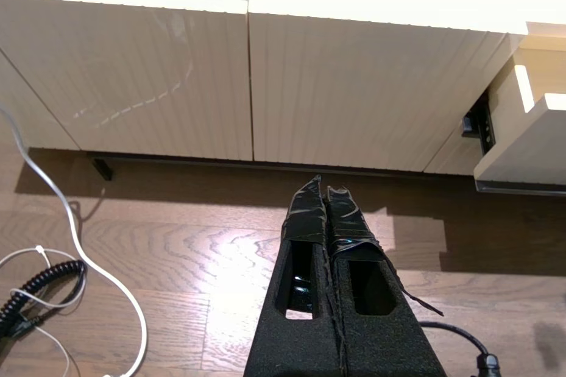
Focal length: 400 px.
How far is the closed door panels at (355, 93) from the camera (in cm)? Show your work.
Actual size: about 29.1 cm
Endpoints: (253, 86), (472, 102)
Size in the image = sqrt((472 - 253)^2 + (102 - 86)^2) = 220 px
Distance = focal length * actual size / size in the image = 400 * 29.1 / 220 = 52.9 cm
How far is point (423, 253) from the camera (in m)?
0.788
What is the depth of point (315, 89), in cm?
52.5
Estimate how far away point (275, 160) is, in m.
0.707
